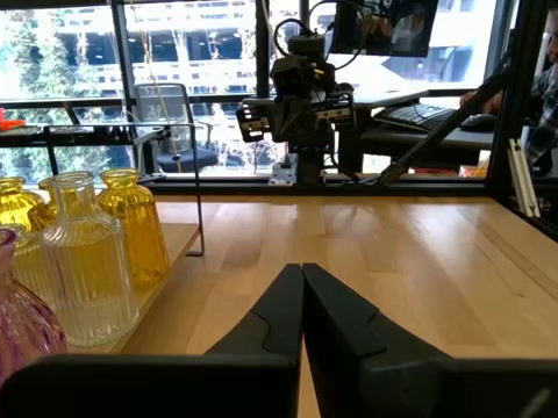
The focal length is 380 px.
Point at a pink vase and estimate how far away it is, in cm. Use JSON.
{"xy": [8, 317], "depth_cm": 21.3}
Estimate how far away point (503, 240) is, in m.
0.527
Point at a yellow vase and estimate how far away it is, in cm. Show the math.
Position in the image: (124, 199)
Endpoints: (111, 170), (161, 277)
Size in the image = sqrt((161 - 111)^2 + (277 - 170)^2) = 118 px
Real size: about 11.2 cm
Depth = focal length * real size / size in the image = 380 * 11.2 / 118 = 36.1 cm
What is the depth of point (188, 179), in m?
0.798
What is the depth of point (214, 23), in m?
2.603
